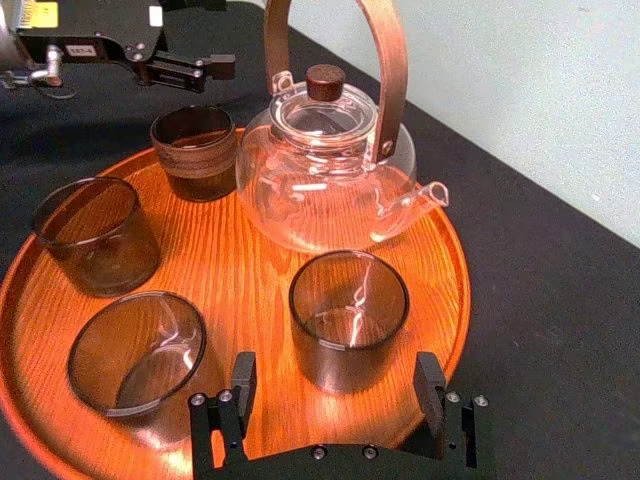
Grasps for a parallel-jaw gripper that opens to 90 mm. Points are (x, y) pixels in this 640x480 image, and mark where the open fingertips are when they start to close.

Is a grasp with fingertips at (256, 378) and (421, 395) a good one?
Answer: No

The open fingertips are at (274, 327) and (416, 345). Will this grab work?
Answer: Yes

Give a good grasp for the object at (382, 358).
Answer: [[273, 312], [420, 331]]

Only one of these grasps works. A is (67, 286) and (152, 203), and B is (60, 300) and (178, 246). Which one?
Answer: A

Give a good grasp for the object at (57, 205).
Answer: [[35, 266], [162, 213]]

